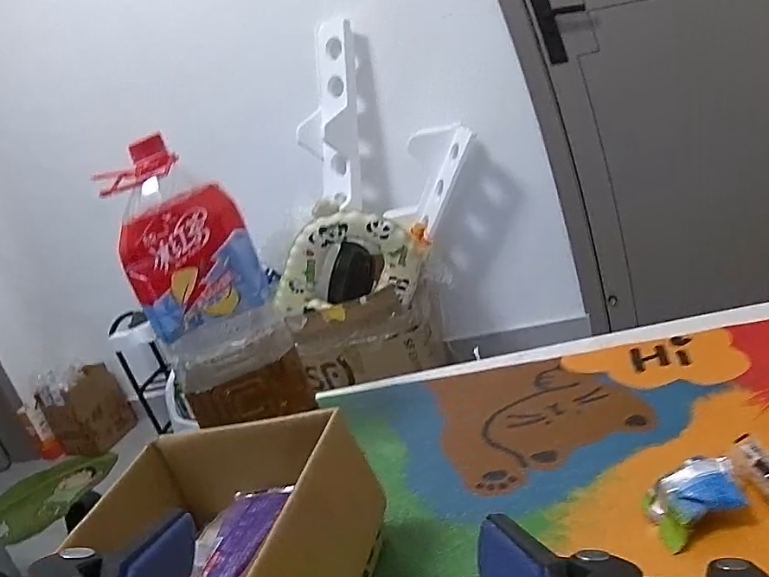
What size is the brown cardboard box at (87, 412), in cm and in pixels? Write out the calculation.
Physical size ≈ 31.0 cm
Endpoints: (70, 385), (111, 447)
Size in pixels = √((111 - 70)² + (447 - 385)²) = 74 px
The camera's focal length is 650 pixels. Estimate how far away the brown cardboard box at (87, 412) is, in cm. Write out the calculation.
Depth = focal length × physical size / size in pixels = 650 × 31.0 / 74 = 272.3 cm
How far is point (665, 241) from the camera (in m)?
1.77
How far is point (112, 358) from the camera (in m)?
2.65
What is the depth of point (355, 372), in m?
1.92
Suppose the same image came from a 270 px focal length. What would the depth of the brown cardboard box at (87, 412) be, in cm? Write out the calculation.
Depth = focal length × physical size / size in pixels = 270 × 31.0 / 74 = 113.1 cm
